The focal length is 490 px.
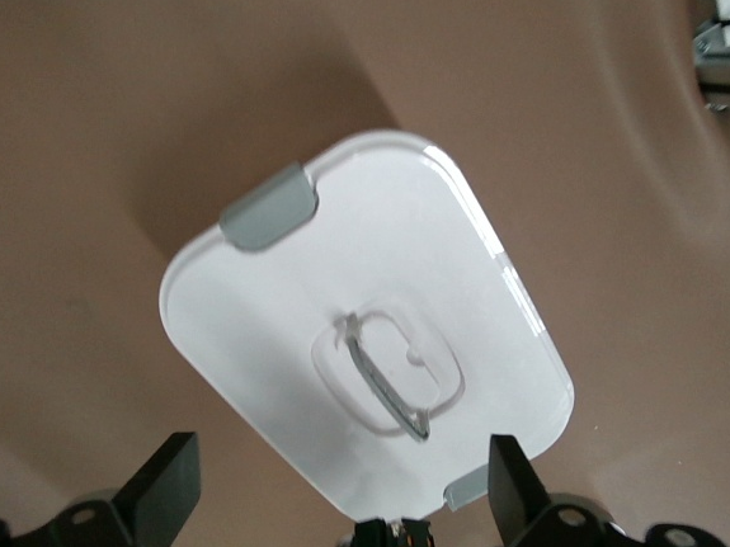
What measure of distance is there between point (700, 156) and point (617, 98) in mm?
122

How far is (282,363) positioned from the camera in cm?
37.0

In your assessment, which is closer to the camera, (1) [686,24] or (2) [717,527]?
(1) [686,24]

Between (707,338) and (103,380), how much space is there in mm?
720

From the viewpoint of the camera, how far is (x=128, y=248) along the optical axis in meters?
0.478

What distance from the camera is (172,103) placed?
16.93 inches

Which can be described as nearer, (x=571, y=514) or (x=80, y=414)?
(x=571, y=514)

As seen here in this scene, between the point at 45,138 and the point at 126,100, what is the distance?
80mm

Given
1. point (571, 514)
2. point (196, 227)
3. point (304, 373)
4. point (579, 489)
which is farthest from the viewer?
point (579, 489)

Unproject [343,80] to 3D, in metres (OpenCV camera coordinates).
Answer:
(-0.019, -0.172, 0.438)

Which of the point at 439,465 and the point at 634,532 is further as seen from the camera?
the point at 634,532

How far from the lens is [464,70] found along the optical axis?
446 millimetres

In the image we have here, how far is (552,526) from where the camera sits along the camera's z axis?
101mm

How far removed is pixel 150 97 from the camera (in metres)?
0.426

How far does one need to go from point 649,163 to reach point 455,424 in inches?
13.38

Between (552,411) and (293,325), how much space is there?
234mm

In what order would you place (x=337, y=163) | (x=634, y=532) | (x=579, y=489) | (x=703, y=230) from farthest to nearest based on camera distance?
1. (x=634, y=532)
2. (x=579, y=489)
3. (x=703, y=230)
4. (x=337, y=163)

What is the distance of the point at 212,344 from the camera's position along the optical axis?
0.357 meters

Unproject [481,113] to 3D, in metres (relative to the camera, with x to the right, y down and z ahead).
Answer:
(0.111, -0.151, 0.463)

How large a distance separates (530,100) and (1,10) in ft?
1.473

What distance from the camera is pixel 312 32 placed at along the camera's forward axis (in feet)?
1.378

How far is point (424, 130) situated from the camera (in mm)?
464

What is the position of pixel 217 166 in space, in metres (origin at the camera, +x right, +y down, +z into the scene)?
(-0.136, -0.099, 0.457)
